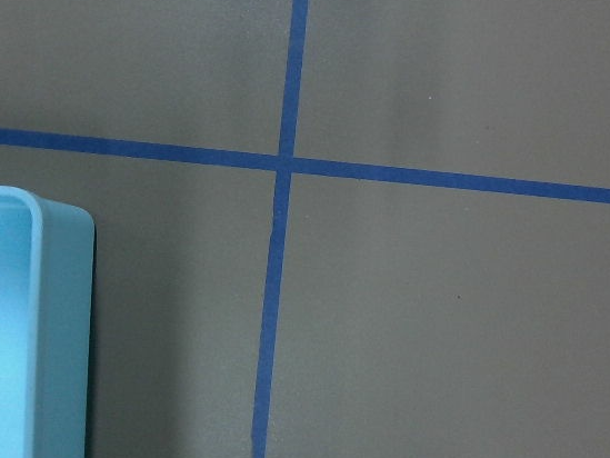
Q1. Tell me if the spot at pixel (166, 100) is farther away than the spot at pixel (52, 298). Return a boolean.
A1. True

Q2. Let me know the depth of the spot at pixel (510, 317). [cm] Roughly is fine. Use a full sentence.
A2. From the lens, the spot at pixel (510, 317) is about 36 centimetres away.

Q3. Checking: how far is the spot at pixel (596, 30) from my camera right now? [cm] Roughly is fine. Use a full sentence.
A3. Measured from the camera, the spot at pixel (596, 30) is 35 centimetres away.

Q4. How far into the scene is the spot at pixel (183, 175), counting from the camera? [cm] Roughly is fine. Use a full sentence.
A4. The scene depth at the spot at pixel (183, 175) is 34 centimetres.

